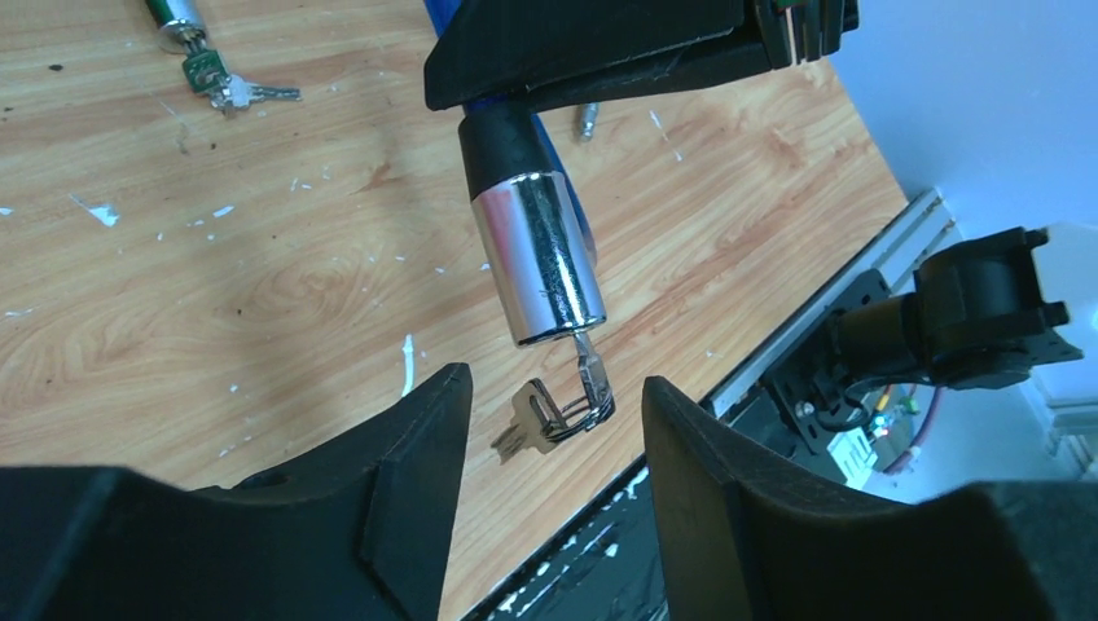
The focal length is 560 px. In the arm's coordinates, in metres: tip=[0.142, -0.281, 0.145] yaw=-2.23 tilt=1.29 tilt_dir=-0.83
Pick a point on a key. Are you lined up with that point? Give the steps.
Key: at (593, 371)
Spot straight below the gripper: (556, 385)
Gap right in the image: about 0.000 m
Gap up in the image: about 0.000 m
Image right, in the arm's axes = (cos(yaw), sin(yaw)) = (cos(-2.23), sin(-2.23)) = (-0.612, -0.790)
Image up, in the arm's axes = (-sin(yaw), cos(yaw)) = (0.790, -0.612)
Move = gap right * image right + gap up * image up = 0.000 * (-0.612, -0.790) + 0.000 * (0.790, -0.612) = (0.000, 0.000) m
New position = tip + move = (0.142, -0.281) + (0.000, 0.000) = (0.142, -0.281) m
Distance to move = sqrt(0.000^2 + 0.000^2) = 0.000 m
Lined up (within 0.02 m)? 0.000 < 0.02, so yes
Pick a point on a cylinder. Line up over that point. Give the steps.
Cylinder: at (537, 259)
Spot straight below the gripper: (556, 385)
Gap right in the image: about -0.019 m
Gap up in the image: about 0.022 m
Image right, in the arm's axes = (cos(yaw), sin(yaw)) = (cos(-2.23), sin(-2.23)) = (-0.612, -0.790)
Image up, in the arm's axes = (-sin(yaw), cos(yaw)) = (0.790, -0.612)
Move = gap right * image right + gap up * image up = -0.019 * (-0.612, -0.790) + 0.022 * (0.790, -0.612) = (0.029, 0.002) m
New position = tip + move = (0.142, -0.281) + (0.029, 0.002) = (0.171, -0.279) m
Distance to move = sqrt(0.029^2 + 0.002^2) = 0.029 m
Lined up before moving (within 0.02 m)? 0.029 >= 0.02, so no
